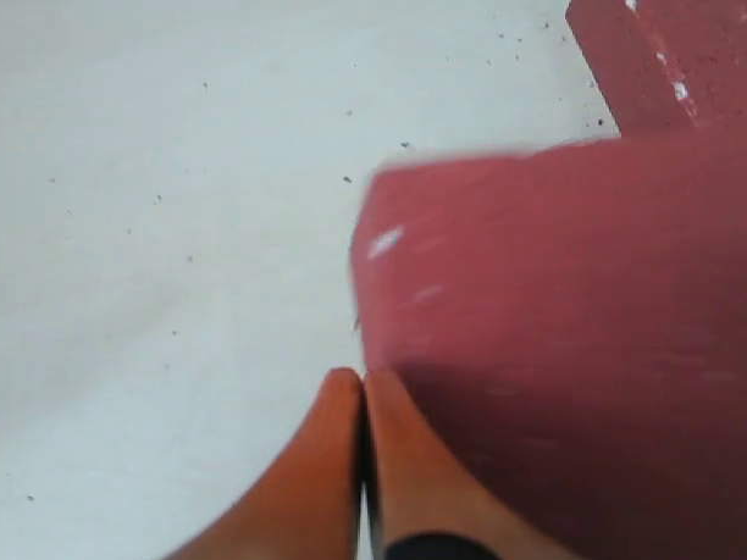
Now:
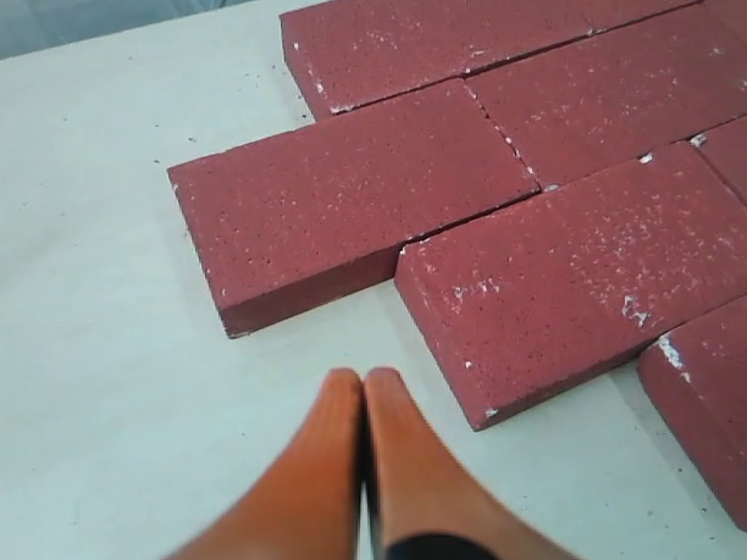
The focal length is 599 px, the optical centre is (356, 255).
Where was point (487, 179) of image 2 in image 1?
out of view
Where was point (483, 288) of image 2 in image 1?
out of view
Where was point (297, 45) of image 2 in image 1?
[633, 1]
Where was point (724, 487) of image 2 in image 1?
out of view
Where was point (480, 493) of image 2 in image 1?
on the gripper
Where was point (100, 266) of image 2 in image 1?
[248, 364]
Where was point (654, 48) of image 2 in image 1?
out of view
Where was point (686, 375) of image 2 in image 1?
out of view
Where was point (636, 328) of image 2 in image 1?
out of view
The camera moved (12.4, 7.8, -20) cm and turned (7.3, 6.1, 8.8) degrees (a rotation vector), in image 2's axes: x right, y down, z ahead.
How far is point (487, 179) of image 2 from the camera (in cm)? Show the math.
In image 1: out of view, so can't triangulate
Depth ≈ 42.8 cm
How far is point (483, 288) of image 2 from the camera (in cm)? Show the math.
In image 1: out of view, so can't triangulate
Depth ≈ 38.7 cm
